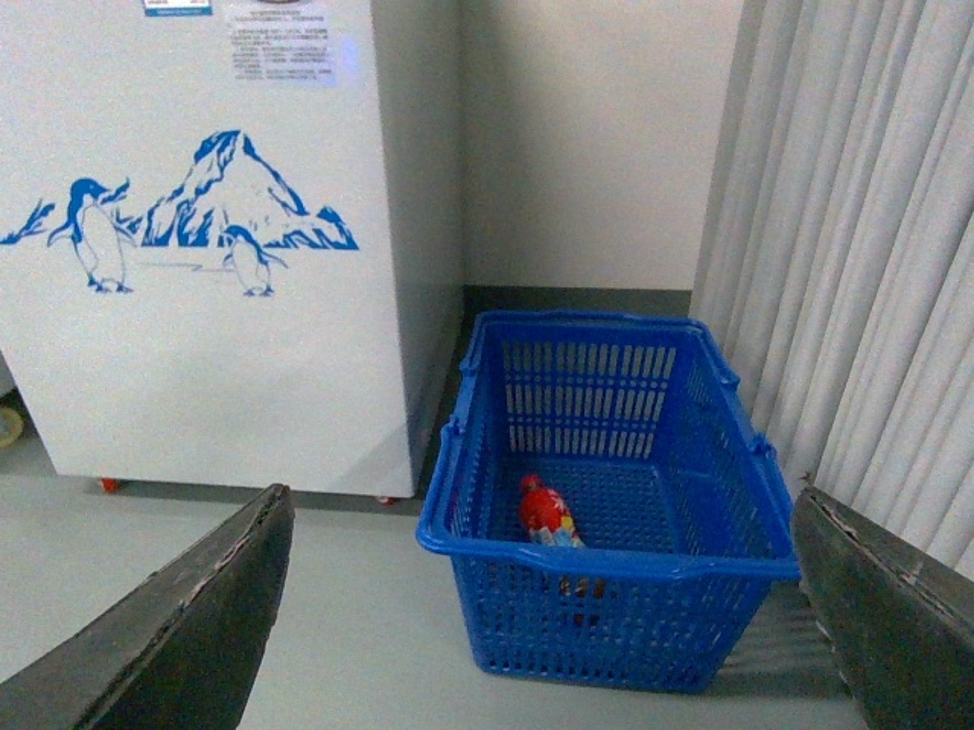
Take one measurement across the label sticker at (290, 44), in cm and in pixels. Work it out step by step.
Actual size ≈ 8.6 cm
Edge pixels: (232, 44), (331, 44)
Apparent size = 331 − 232 = 99 px
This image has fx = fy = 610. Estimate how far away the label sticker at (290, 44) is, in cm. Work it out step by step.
Distance from the camera = focal length × actual size ÷ apparent size = 610 × 8.6 ÷ 99 = 53.0 cm
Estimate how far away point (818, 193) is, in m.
0.654
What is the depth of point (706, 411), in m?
0.708
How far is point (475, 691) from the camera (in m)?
0.664
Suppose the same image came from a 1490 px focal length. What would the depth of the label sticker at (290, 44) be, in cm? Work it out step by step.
Distance from the camera = focal length × actual size ÷ apparent size = 1490 × 8.6 ÷ 99 = 129.4 cm
